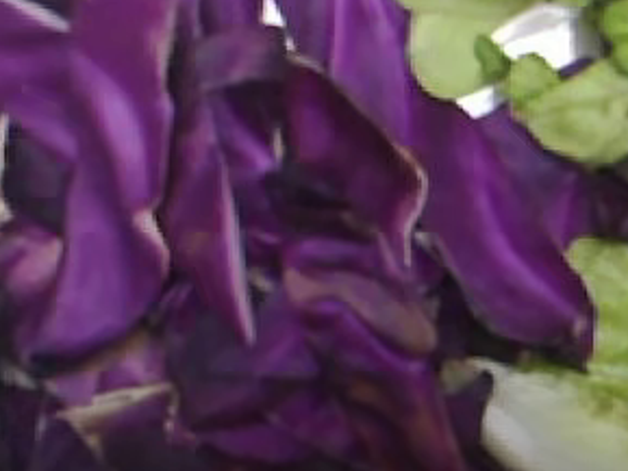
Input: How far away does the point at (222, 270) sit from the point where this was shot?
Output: 13.9 centimeters.
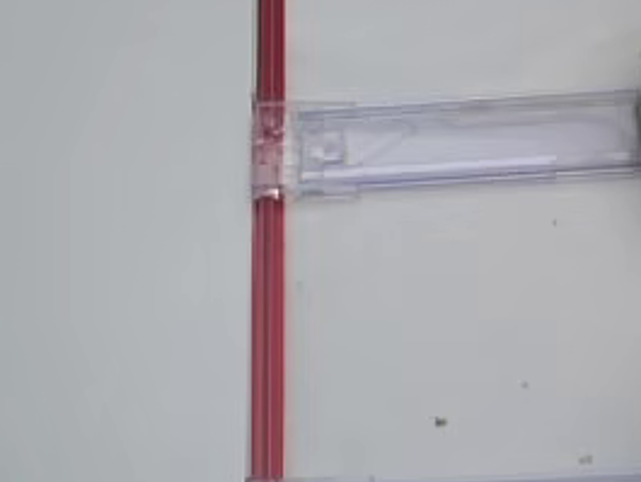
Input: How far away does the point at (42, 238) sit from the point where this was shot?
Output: 39.6 centimeters.
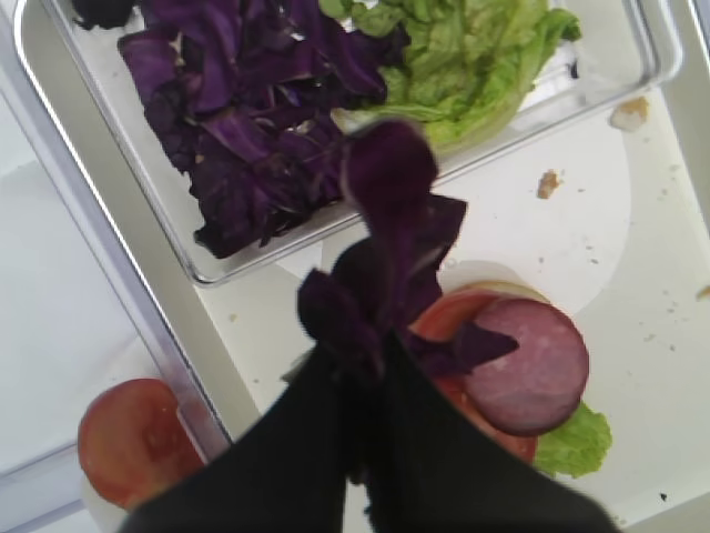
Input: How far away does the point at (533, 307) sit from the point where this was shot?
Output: 22.7 centimeters.
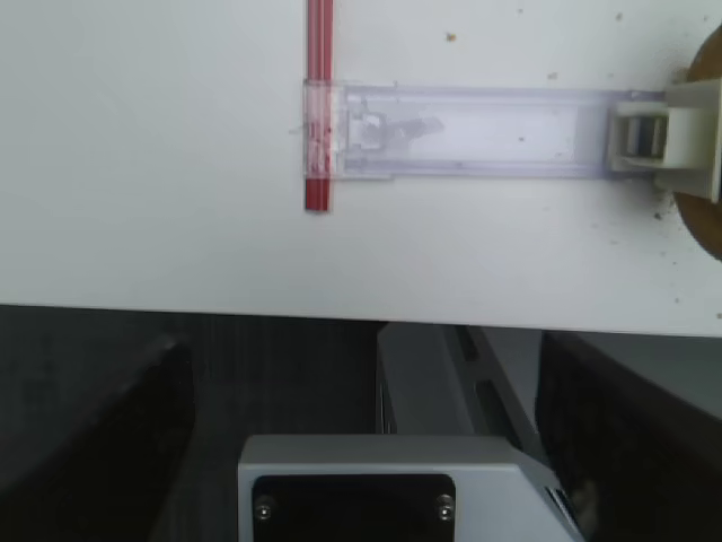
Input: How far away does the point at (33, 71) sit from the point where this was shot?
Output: 22.5 centimeters.
